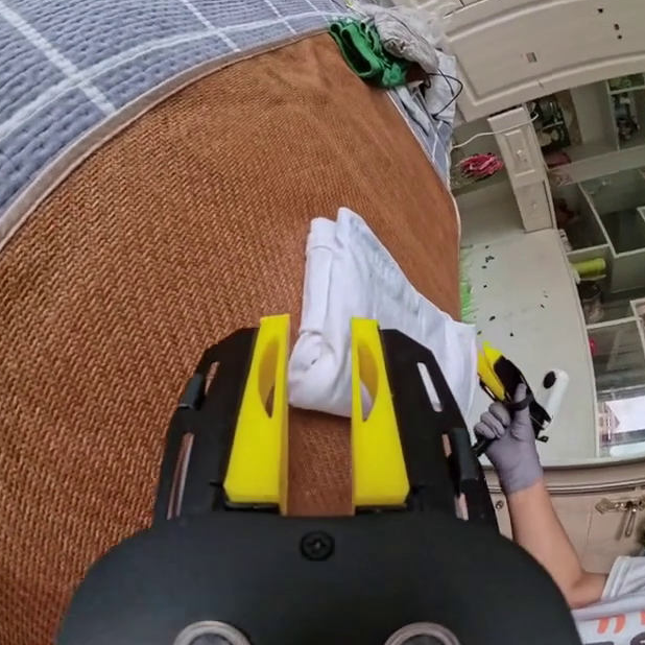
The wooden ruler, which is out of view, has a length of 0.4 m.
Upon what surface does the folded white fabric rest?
A brown woven mat
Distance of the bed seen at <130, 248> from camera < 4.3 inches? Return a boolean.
false
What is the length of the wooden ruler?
0.4 m
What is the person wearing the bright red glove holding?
The visible glove is grey rather than bright red, and the hand wearing it is holding a black and yellow device.
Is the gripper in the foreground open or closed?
The gripper is open.
